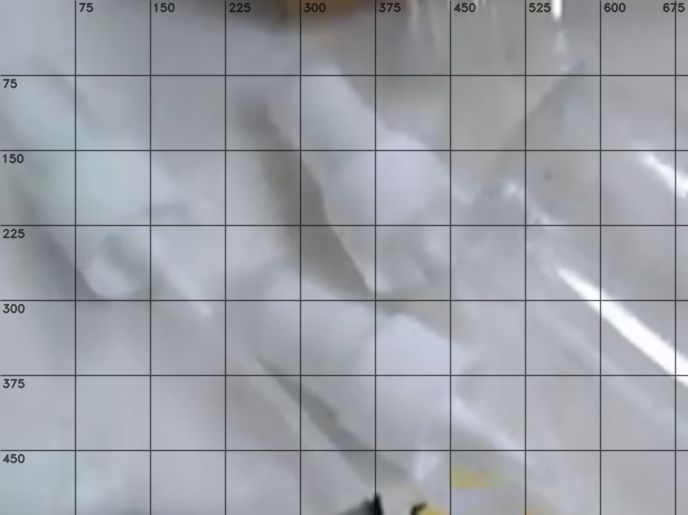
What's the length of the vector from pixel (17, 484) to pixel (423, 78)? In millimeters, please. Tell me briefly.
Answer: Straight line: 103 millimeters.
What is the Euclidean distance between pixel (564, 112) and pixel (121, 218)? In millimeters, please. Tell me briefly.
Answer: Around 85 millimeters.
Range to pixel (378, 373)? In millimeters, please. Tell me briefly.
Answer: Roughly 180 millimeters from the viewpoint.
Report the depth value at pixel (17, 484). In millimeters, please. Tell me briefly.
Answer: I'd estimate 178 millimeters.
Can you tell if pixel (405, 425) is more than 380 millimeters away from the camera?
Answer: No
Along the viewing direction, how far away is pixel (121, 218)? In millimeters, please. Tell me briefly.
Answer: The camera is 181 millimeters from pixel (121, 218).
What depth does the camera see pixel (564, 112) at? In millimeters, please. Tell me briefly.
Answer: 198 millimeters, roughly.
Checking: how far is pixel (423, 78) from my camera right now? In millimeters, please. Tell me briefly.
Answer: Estimated at 199 millimeters.
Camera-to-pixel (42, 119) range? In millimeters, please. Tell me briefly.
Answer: Estimated at 191 millimeters.
